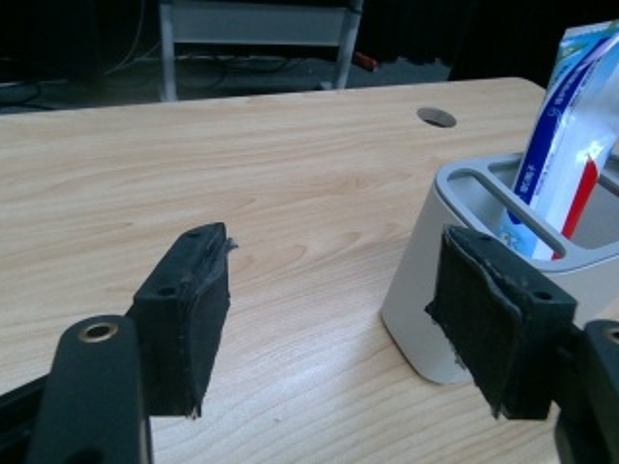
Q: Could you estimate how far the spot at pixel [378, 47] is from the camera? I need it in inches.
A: 89.0 in
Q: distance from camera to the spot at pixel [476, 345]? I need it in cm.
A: 8.3 cm
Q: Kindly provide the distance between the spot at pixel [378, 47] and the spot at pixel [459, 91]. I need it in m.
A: 1.857 m
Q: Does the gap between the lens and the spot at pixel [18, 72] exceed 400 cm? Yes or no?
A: No
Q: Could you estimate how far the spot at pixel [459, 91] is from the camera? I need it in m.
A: 0.589 m
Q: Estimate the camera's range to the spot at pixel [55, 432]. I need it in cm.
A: 4.7 cm
